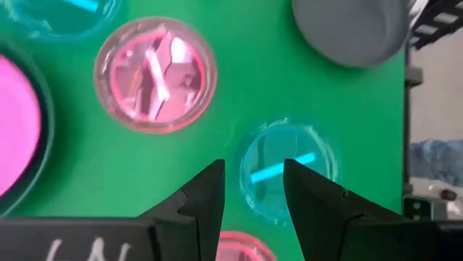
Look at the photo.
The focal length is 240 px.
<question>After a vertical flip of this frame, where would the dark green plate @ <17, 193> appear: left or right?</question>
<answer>left</answer>
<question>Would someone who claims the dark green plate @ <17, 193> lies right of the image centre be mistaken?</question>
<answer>yes</answer>
